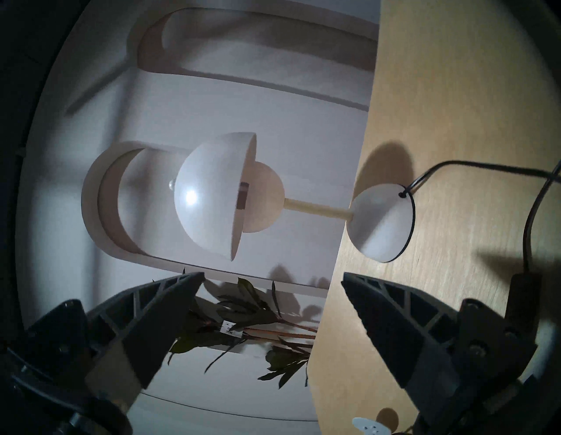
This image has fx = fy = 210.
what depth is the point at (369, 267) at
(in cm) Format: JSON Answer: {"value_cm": 34.2}
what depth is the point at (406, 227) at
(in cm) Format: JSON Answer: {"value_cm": 25.8}
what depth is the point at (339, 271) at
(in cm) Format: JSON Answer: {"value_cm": 45.4}
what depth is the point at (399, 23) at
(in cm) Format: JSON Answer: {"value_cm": 32.9}
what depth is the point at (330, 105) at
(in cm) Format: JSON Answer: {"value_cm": 139.8}
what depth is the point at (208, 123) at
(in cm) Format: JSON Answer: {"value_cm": 135.6}
